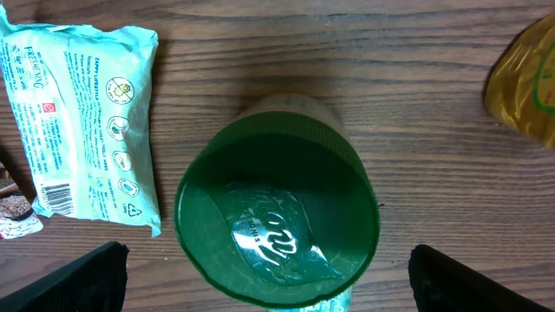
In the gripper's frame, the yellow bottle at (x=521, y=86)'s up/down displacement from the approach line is 47 mm up.
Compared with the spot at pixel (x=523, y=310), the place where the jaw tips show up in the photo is higher.
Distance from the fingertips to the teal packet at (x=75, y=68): 127 mm.
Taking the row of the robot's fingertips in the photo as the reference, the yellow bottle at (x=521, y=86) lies above it.
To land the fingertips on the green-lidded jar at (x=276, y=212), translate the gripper 1 mm to the right, 18 mm up and 0 mm forward.
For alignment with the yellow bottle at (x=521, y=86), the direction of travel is right.
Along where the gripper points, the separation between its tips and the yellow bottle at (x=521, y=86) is 55 mm.
